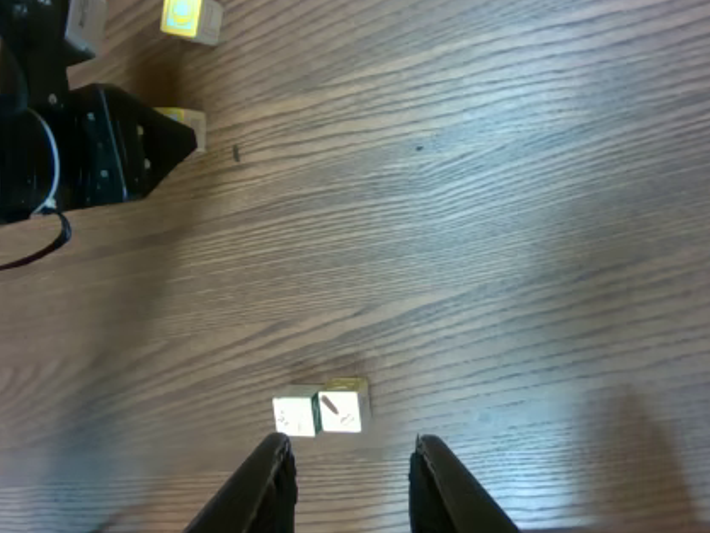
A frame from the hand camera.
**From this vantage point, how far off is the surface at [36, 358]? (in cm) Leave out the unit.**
52.0

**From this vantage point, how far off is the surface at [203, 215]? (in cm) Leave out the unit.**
44.0

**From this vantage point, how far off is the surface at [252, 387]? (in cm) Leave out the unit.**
45.4

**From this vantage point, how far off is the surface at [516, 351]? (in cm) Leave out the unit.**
38.5

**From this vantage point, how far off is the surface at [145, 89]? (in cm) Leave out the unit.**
43.7

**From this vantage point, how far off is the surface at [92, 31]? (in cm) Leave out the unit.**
32.1

